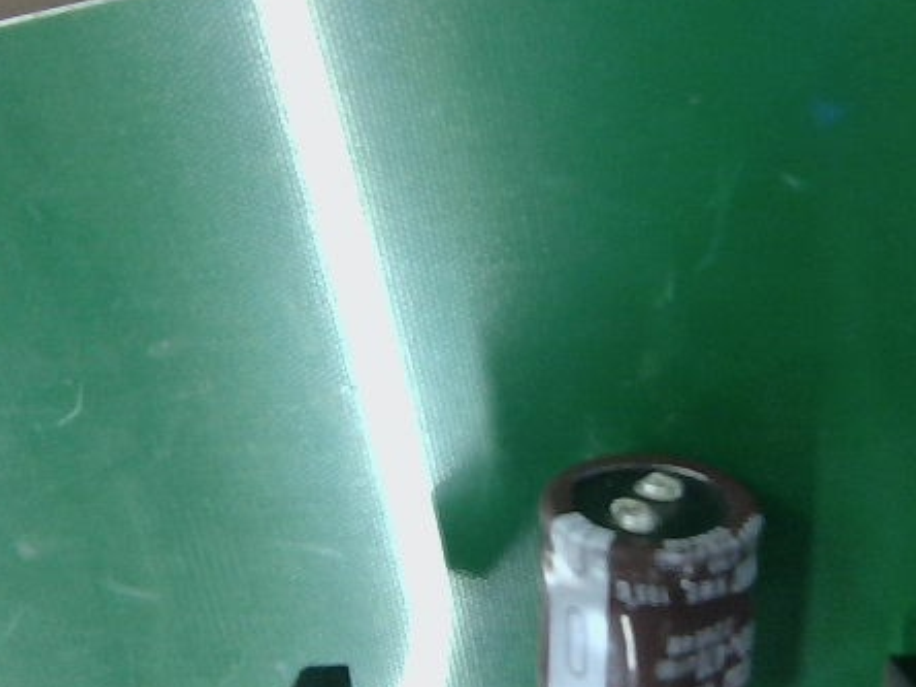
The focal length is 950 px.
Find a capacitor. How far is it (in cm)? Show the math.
Location: (648, 562)
Edges: (545, 643), (751, 643)
Apparent span = 751 − 545 = 206 px
Actual span ≈ 2.8 cm
Depth = focal length × actual span ÷ apparent span = 950 × 2.8 ÷ 206 = 12.9 cm
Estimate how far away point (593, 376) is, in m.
0.142
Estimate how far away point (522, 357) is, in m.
0.144
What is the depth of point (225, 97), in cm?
14.1
